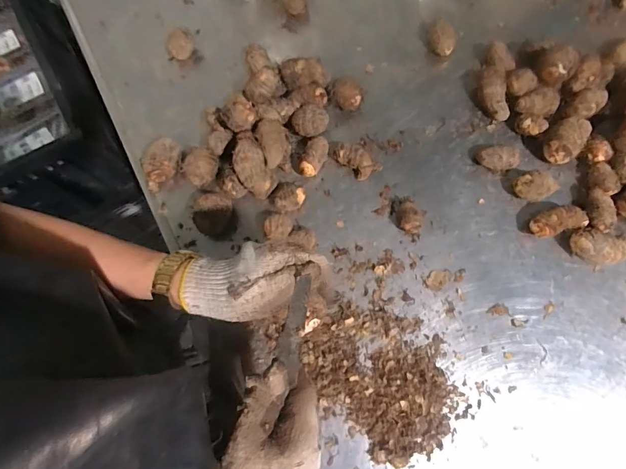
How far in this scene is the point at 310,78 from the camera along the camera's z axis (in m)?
0.592

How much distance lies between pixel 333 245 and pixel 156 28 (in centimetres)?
53.4

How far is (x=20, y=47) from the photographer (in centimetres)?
77.6

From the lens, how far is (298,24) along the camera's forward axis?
69.2 cm

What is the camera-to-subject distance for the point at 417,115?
607 millimetres

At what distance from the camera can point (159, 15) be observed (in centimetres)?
71.9

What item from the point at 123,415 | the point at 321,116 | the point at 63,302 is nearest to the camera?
the point at 123,415

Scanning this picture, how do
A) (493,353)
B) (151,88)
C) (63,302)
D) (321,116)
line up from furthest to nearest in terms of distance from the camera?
1. (151,88)
2. (321,116)
3. (493,353)
4. (63,302)

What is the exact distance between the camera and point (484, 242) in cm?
53.7

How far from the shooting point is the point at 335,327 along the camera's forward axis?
521 millimetres

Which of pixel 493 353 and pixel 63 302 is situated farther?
pixel 493 353

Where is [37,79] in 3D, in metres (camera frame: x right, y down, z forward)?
(-0.519, -0.294, 0.759)

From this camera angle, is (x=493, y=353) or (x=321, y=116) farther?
(x=321, y=116)

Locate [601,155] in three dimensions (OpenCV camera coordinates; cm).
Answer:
(44.5, -12.2, 52.6)

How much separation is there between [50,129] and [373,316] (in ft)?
2.134

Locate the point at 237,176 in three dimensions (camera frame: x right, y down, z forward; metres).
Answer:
(-0.106, -0.083, 0.548)

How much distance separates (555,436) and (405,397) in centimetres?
20.8

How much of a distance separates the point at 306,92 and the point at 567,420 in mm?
611

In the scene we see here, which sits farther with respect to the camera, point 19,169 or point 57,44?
point 57,44

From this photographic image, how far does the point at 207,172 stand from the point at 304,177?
14.8cm

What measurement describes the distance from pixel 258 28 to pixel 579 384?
784 mm

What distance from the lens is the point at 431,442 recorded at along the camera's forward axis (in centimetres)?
47.1

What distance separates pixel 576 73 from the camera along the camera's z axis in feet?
1.776
